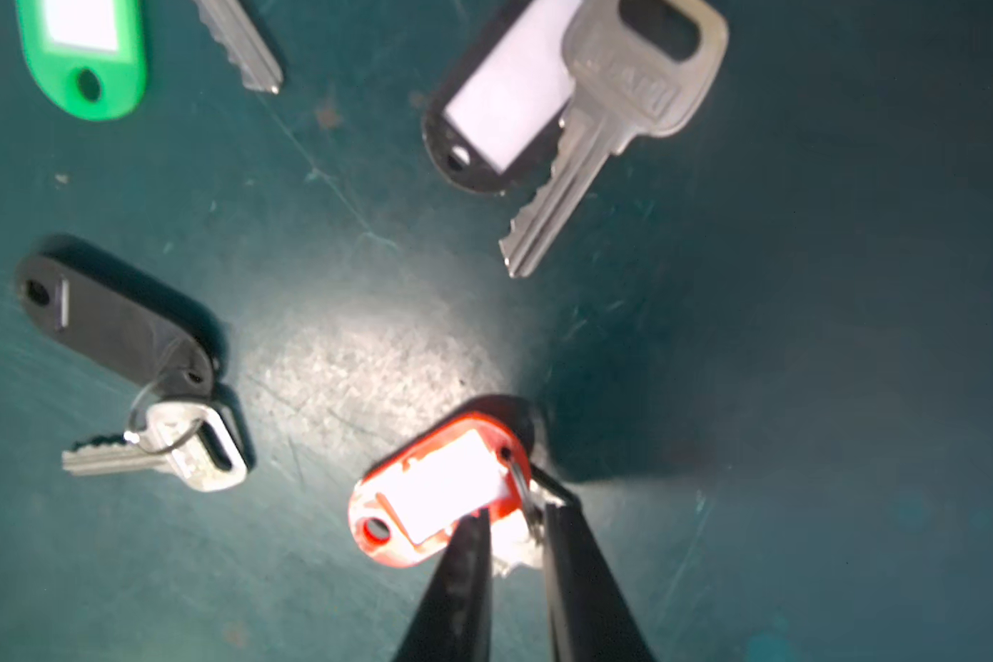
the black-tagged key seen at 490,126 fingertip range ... 8 centimeters
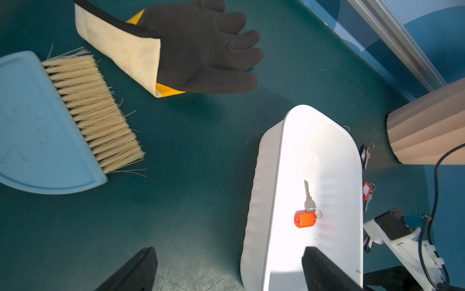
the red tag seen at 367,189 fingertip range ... 40 centimeters
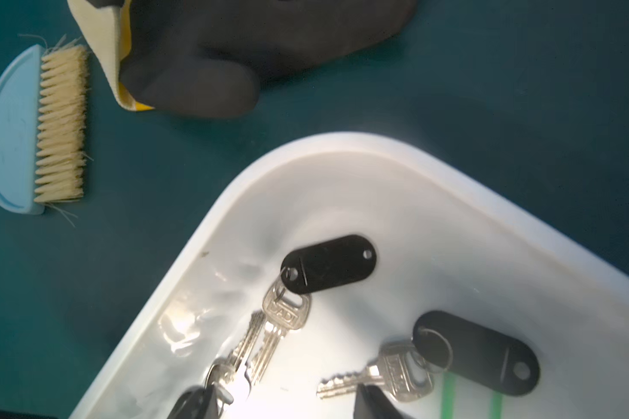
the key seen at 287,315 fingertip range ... 6 centimeters
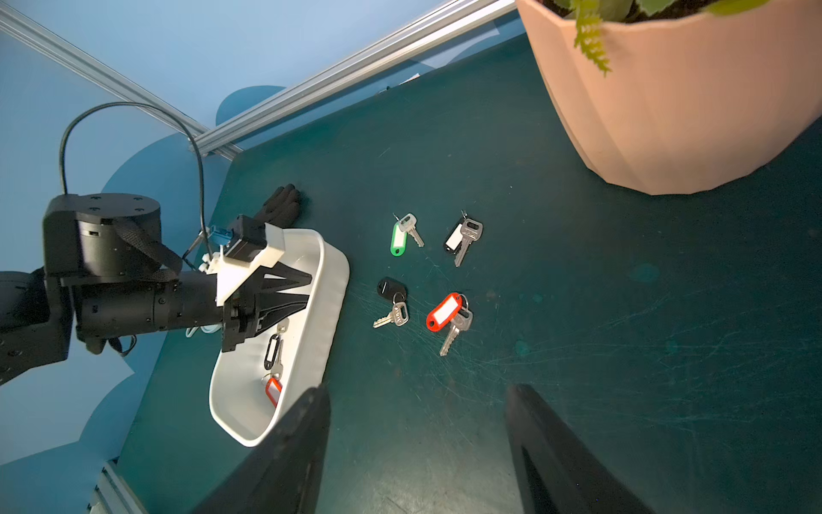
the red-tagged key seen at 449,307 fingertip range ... 23 centimeters
